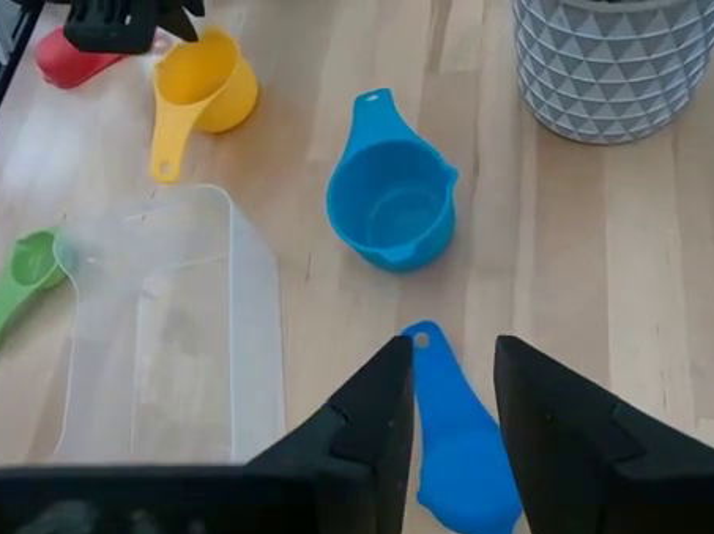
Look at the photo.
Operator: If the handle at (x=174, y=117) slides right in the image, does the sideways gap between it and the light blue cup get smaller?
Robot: yes
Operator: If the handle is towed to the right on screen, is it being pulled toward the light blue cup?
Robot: yes
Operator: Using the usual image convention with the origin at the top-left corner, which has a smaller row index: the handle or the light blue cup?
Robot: the handle
